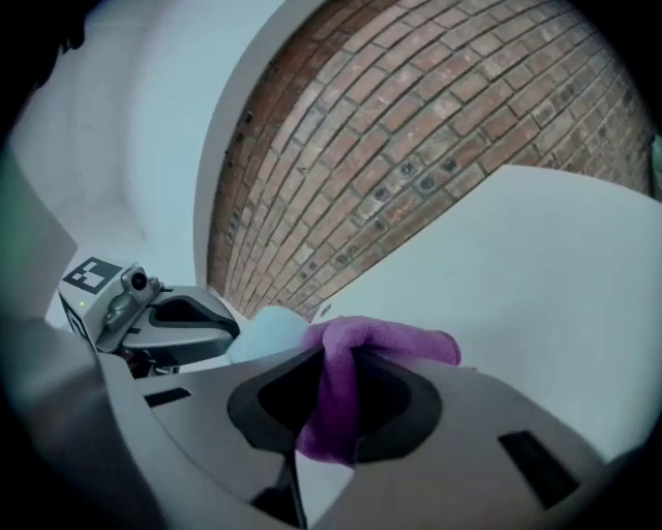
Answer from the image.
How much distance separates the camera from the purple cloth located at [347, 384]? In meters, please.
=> That's 0.092 meters.
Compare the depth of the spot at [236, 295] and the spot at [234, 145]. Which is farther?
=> The spot at [236, 295] is farther.
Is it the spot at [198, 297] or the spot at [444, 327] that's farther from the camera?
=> The spot at [444, 327], it's more distant.
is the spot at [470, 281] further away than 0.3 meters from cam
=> no
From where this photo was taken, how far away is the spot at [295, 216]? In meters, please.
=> Its depth is about 0.528 meters.
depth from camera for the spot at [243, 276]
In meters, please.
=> I'd estimate 0.850 meters.
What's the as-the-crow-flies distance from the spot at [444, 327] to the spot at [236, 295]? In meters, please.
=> They're about 1.211 meters apart.
